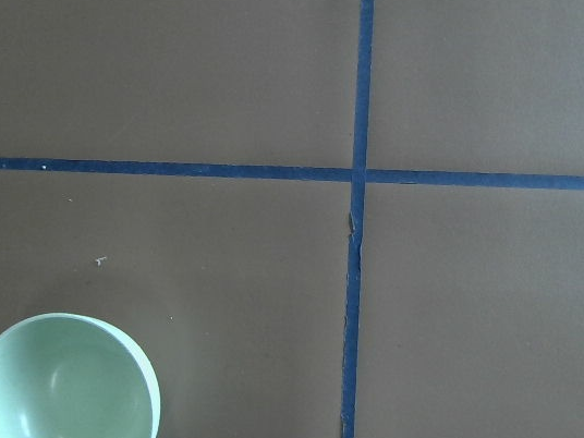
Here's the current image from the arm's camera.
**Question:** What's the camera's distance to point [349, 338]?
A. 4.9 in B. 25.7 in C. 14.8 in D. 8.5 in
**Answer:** C

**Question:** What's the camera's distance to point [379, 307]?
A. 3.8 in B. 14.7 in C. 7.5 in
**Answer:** B

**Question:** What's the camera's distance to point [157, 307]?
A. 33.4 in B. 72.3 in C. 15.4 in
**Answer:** C

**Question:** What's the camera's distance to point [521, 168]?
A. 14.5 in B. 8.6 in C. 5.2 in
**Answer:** A

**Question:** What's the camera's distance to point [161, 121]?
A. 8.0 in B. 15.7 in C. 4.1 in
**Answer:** B

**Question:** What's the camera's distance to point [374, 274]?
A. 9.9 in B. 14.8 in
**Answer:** B

